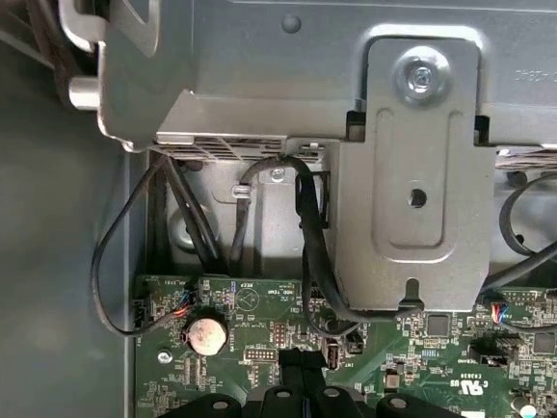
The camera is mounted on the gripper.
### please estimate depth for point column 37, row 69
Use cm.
It's roughly 12.5cm from the lens.

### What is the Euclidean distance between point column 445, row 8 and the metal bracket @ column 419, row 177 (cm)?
They're about 5.2cm apart.

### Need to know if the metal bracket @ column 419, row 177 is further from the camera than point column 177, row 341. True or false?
False

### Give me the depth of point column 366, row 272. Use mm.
Estimated at 120mm.

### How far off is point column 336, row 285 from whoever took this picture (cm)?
Depth: 12.7cm.

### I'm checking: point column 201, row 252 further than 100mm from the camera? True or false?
True

